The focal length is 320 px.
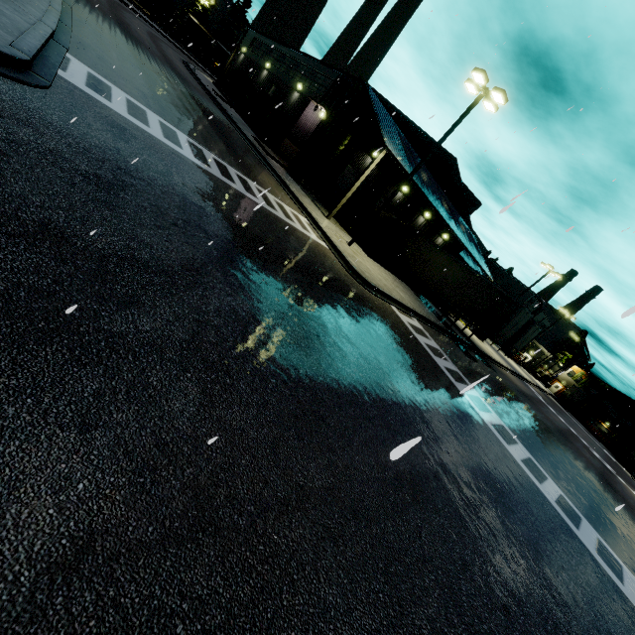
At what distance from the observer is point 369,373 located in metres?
7.45

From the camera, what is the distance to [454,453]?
24.4 ft

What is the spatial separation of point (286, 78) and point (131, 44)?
14.0 m

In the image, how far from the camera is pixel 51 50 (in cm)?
845

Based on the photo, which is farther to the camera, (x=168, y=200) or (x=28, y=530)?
(x=168, y=200)

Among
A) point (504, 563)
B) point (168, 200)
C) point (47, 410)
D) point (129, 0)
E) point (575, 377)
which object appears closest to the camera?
point (47, 410)

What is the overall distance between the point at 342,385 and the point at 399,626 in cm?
344

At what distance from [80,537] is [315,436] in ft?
9.25

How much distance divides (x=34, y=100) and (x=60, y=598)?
8002mm

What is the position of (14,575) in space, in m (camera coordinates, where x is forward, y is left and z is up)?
(1.79, 1.71, -1.45)

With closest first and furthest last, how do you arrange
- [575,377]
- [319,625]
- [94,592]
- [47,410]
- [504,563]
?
[94,592] < [47,410] < [319,625] < [504,563] < [575,377]

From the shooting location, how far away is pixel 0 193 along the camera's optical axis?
374 centimetres

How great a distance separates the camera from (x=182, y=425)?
3.17m

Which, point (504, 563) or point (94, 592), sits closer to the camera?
point (94, 592)

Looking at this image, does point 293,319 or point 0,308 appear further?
point 293,319

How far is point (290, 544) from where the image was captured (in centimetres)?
304

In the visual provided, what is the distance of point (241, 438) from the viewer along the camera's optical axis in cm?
356

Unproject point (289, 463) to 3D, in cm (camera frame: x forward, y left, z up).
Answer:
(376, 33, -173)

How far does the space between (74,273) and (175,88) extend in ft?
67.7

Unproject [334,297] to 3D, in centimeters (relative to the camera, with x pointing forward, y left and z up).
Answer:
(1004, -55, 64)

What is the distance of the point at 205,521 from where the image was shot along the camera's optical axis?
2676 millimetres

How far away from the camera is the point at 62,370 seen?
9.08 feet

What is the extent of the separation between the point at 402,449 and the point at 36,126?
7.56 m
